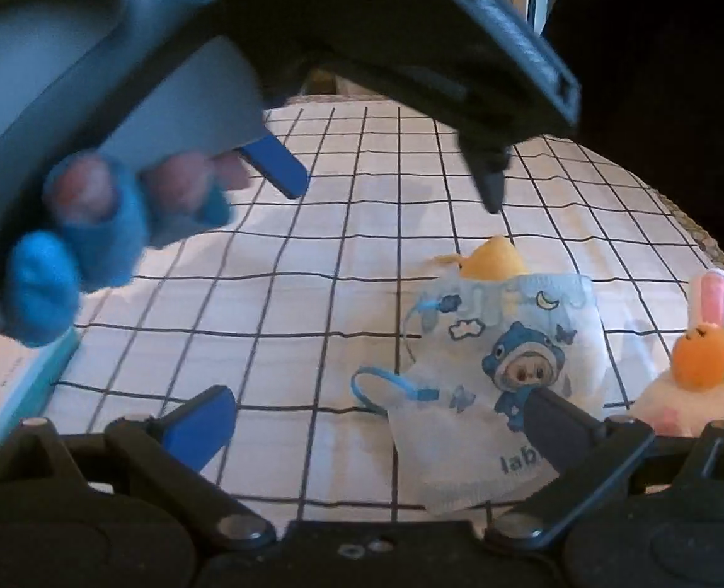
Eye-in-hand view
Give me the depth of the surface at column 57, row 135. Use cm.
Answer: Roughly 7cm.
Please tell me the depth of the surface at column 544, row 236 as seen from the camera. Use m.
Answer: 0.31m.
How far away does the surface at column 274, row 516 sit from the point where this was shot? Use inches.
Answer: The surface at column 274, row 516 sits about 7in away.
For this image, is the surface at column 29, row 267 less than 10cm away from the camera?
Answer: Yes.
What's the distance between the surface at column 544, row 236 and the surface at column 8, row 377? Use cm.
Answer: It's about 35cm.
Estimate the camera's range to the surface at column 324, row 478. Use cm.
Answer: Maybe 18cm.
